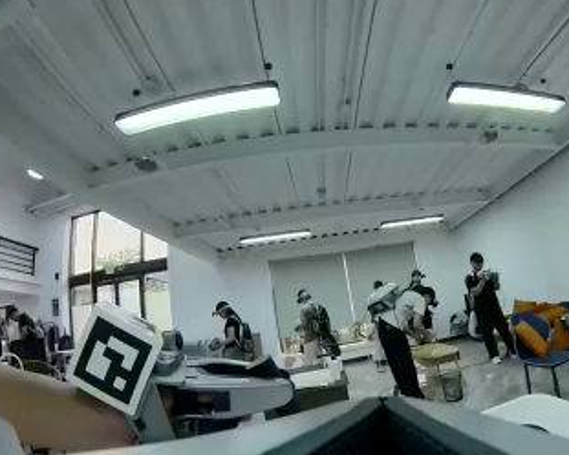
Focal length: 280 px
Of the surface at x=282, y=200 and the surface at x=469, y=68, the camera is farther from the surface at x=282, y=200.
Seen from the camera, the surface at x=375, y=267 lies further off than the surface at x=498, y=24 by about 10.9 feet.
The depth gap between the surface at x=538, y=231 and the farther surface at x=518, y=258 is 1.5 feet.
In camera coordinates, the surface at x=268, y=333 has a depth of 16.0 feet.
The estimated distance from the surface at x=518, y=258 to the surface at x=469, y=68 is 10.9 feet.
